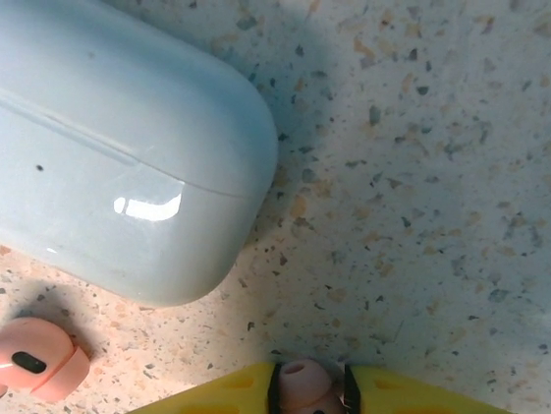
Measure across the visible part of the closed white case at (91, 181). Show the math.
Actual span ≈ 4.1 cm
Opposite edges: (55, 266), (158, 31)
Span in the image = √((158 - 55)² + (266 - 31)²) = 257 px
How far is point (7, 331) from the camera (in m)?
0.085
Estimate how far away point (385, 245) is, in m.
0.076
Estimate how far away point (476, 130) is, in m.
0.066
